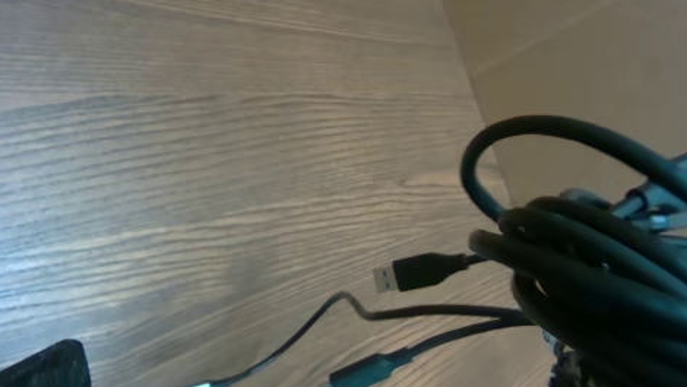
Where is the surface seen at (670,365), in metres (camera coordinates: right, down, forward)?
(0.053, 0.028, 0.077)

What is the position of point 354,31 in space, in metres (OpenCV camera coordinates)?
(0.014, -0.219, 0.648)

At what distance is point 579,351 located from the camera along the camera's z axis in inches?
3.45

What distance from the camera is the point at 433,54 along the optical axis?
2.503 ft

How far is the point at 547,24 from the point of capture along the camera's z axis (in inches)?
28.24

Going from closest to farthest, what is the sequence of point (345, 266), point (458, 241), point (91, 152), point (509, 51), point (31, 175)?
point (31, 175) → point (91, 152) → point (345, 266) → point (458, 241) → point (509, 51)

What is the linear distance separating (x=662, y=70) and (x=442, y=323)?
17.00 inches

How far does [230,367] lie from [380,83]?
417 millimetres

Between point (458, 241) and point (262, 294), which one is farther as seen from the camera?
point (458, 241)

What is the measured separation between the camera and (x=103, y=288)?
1.162 feet

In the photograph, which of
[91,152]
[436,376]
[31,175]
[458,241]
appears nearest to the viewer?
[31,175]

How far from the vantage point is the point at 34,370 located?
75 millimetres

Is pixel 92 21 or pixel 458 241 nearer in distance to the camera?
pixel 92 21

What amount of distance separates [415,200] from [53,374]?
22.53 inches

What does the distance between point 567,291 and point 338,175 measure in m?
0.466

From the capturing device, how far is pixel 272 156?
496 millimetres

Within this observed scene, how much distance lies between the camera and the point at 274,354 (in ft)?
1.417

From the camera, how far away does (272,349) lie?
434 mm

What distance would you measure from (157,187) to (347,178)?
22.6cm

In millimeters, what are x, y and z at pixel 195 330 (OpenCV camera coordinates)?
(-125, 115, 391)

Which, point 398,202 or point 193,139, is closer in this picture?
point 193,139

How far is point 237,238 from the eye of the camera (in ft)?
1.453
